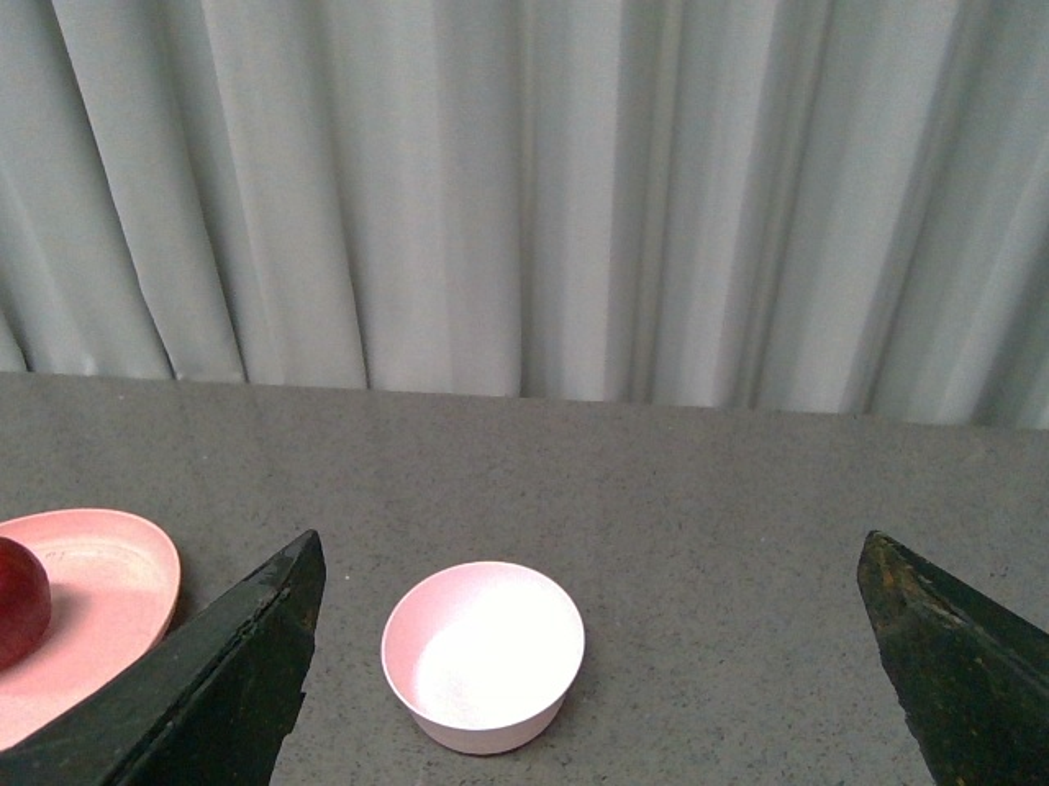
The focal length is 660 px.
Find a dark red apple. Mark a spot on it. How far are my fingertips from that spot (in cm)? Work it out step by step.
Where the fingertips would meet: at (576, 547), depth: about 10.0 cm
Dark red apple: at (23, 577), depth: about 42.4 cm
Forward = object depth - fingertip depth = 42.4 - 10.0 = 32.4 cm
Right of the fingertips: about -33.7 cm
Down from the fingertips: about 9.3 cm
Total distance = sqrt(forward^2 + right^2 + down^2) = sqrt(32.4^2 + (-33.7)^2 + 9.3^2) = 47.7 cm
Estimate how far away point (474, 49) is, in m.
0.551
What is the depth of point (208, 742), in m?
0.071
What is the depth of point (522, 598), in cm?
44.6
